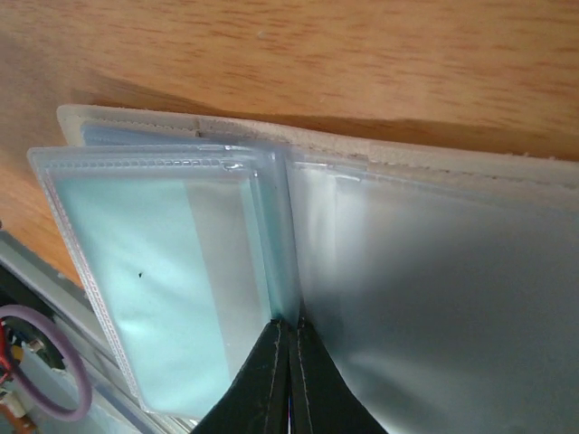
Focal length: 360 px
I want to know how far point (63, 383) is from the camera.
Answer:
approximately 27.6 centimetres
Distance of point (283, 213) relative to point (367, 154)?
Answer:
approximately 2.3 centimetres
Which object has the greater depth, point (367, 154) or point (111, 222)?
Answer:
point (111, 222)
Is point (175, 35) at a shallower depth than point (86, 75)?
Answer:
yes
